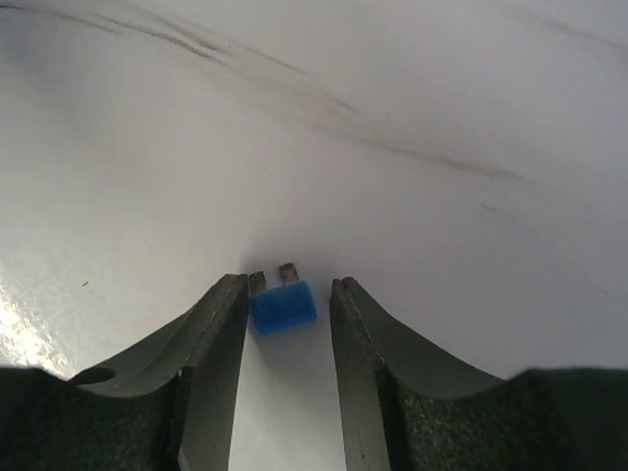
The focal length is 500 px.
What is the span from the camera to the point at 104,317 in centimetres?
15.1

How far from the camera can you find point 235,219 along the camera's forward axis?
0.151m

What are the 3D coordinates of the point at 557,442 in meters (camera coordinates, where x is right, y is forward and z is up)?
(0.016, 0.033, -0.014)

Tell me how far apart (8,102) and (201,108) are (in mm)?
60

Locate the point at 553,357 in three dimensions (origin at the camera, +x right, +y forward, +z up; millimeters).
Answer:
(75, 158, -38)

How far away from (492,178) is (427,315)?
0.047m

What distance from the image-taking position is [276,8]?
14.8 centimetres

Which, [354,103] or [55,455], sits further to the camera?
[354,103]

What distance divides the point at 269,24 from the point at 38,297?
0.362 ft

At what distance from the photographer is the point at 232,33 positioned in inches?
5.83

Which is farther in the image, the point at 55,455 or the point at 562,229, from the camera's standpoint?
the point at 562,229

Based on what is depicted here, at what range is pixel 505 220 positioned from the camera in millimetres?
155

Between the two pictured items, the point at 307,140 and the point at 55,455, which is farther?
the point at 307,140

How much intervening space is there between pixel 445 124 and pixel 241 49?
66 mm

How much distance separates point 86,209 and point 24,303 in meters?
0.035

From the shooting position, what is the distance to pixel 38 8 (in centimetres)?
14.5

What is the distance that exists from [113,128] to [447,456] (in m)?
0.134

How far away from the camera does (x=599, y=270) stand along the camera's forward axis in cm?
15.7

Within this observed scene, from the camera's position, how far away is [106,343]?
0.152 meters

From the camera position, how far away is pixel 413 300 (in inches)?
6.10

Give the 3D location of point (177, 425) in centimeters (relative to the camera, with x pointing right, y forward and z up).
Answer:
(-1.6, 5.9, -2.3)
